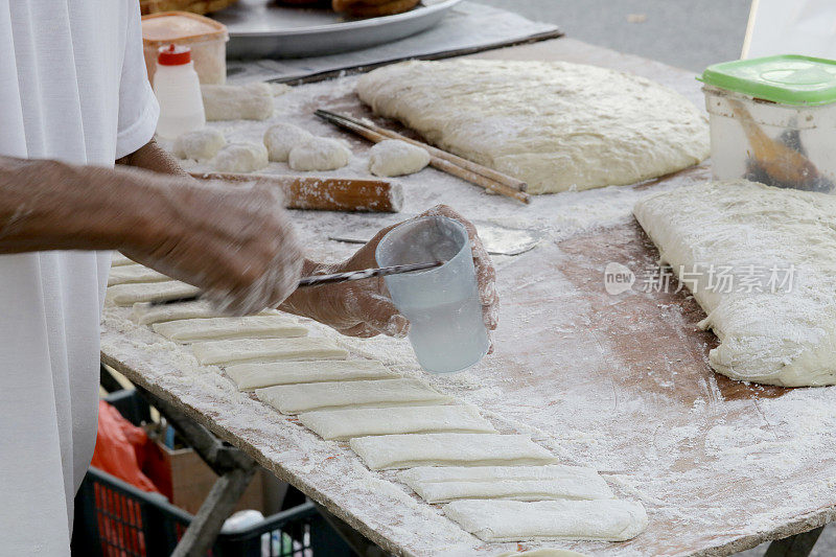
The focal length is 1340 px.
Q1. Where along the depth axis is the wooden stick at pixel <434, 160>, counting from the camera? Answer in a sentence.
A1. The depth is 6.1ft.

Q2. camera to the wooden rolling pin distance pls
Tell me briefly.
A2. Around 5.6ft.

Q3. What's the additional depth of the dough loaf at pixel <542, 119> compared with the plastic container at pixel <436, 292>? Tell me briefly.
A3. Around 1.9ft, I think.

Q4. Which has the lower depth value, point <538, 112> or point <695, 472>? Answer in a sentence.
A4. Point <695, 472> is nearer the lens.

